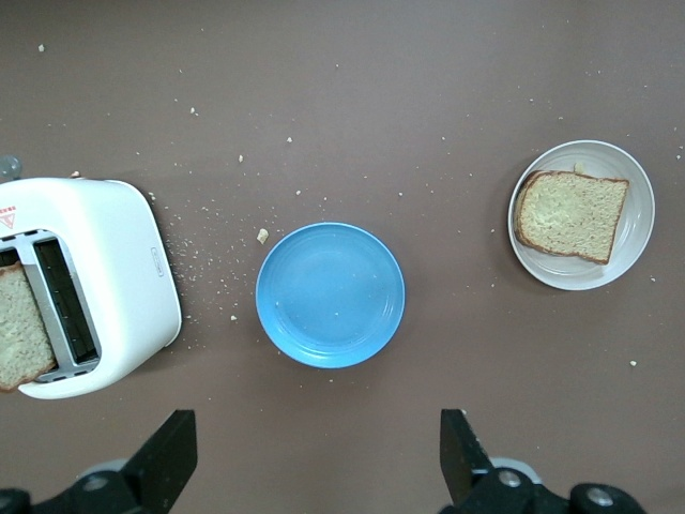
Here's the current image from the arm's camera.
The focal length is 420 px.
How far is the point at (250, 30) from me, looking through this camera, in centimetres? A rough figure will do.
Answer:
52 centimeters
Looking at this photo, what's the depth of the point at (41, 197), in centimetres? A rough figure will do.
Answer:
39 centimeters
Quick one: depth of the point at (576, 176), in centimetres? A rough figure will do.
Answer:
55 centimeters
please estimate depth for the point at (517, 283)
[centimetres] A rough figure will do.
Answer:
58 centimeters
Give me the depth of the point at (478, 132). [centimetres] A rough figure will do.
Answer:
55 centimeters
